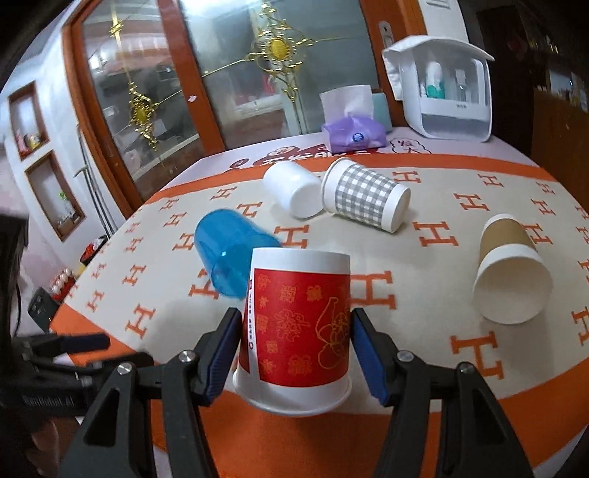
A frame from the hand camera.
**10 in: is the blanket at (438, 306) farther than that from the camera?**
No

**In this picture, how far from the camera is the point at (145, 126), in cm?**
Approximately 74.3 cm.

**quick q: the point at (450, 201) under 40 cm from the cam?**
Yes

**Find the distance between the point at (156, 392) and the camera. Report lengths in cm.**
About 6.2 cm from the camera.

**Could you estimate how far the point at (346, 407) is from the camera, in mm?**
Maybe 119 mm.

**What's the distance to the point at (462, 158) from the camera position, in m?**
Roughly 0.341 m.

